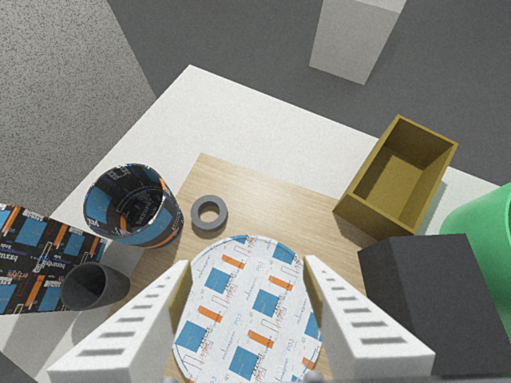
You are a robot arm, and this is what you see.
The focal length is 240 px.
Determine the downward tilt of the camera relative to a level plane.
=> 66°.
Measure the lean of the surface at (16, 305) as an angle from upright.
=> 0°.
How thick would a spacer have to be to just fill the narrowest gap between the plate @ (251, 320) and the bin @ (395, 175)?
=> 89 millimetres.
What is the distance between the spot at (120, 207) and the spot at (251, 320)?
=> 226 millimetres.
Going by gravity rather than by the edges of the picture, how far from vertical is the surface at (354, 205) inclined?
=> 0°.
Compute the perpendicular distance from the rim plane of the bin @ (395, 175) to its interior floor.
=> 63 millimetres.
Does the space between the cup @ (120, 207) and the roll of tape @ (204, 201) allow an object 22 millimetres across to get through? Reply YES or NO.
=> NO.
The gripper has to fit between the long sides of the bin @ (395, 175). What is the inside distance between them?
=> 79 millimetres.
